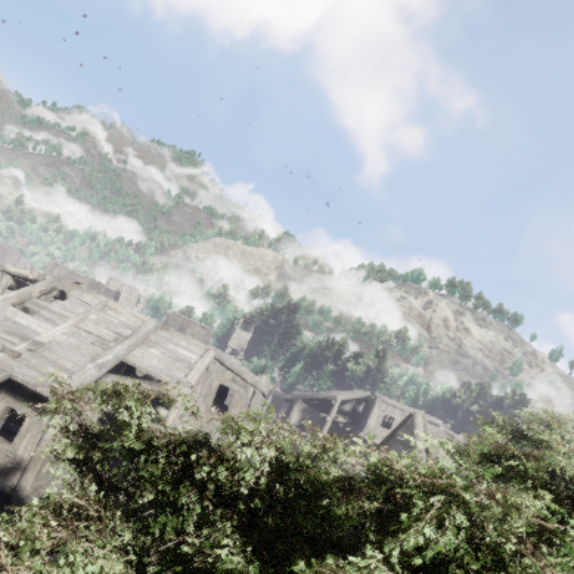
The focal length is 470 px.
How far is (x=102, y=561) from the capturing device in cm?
514

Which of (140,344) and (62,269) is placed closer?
(140,344)

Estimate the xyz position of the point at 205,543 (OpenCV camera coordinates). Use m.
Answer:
(-1.05, 3.28, 5.68)

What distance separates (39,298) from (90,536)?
1373 cm

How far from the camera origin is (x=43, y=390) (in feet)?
38.0

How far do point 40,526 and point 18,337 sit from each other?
9550mm

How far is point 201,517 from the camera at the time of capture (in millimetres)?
6115

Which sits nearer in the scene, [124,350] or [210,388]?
[124,350]

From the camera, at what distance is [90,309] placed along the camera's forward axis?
16.4 m

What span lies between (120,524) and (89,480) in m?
1.26

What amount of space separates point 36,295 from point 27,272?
2.07 m

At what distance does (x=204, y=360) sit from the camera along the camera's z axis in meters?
16.2

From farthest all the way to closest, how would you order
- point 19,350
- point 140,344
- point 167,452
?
point 140,344 > point 19,350 > point 167,452

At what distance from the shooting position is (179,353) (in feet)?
53.2

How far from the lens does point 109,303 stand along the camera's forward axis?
17.3 m

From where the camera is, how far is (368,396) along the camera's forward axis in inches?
1435

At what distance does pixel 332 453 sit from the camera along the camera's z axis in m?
7.47

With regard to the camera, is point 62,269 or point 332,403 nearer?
point 332,403

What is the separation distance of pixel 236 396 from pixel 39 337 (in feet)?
23.5

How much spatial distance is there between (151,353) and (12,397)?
15.3 ft

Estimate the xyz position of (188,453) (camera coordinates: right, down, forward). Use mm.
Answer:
(-1345, 2245, 6036)

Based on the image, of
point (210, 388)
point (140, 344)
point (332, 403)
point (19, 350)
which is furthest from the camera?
point (332, 403)

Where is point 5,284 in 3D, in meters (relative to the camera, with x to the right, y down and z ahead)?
(-11.57, -0.12, 17.82)
